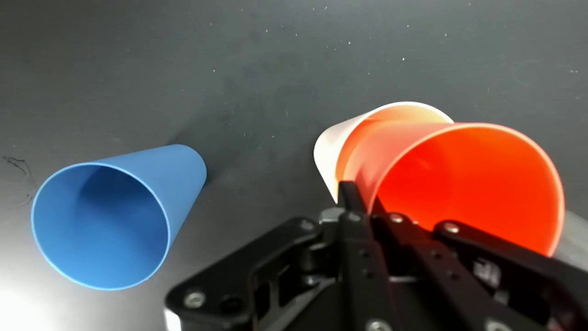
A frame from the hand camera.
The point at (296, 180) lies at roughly 14 inches from the camera.
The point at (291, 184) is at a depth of 15 inches.
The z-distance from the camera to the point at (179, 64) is 13 inches.
